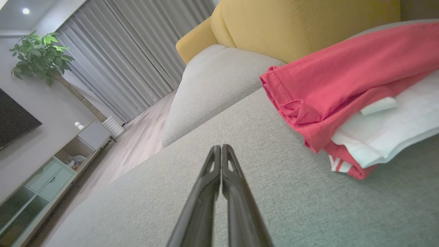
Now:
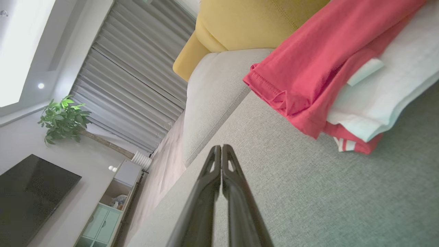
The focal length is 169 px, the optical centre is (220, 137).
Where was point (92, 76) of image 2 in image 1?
[87, 22]
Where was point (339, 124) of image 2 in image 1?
[342, 145]
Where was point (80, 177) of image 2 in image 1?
[40, 123]
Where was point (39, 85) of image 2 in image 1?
[24, 10]
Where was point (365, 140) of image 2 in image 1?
[362, 166]
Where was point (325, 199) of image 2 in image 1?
[307, 210]
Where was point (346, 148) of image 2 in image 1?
[340, 169]
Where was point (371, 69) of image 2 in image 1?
[385, 106]
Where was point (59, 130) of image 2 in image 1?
[32, 66]
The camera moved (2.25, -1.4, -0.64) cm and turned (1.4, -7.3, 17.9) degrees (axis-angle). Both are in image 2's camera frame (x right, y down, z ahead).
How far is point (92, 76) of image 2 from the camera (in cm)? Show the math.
Match in image 1: (87, 22)
Lens distortion: too large to triangulate
Depth ~ 315.9 cm
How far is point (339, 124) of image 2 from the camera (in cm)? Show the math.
Match in image 1: (342, 145)
Lens distortion: small
With the camera's turn undone = (342, 145) rotated by (-1.4, 7.3, -17.9) degrees = (374, 105)
Parallax in x = 374 - 339 = 35 px
Pixels from centre = 374 - 220 = 154 px
Depth = (focal length * move right - pixels from centre * move ahead) / parallax = (169 * 2.25 - 154 * (-0.64)) / 35 = (380.25 - (-98.56)) / 35 = 478.81 / 35 = 13.7 cm
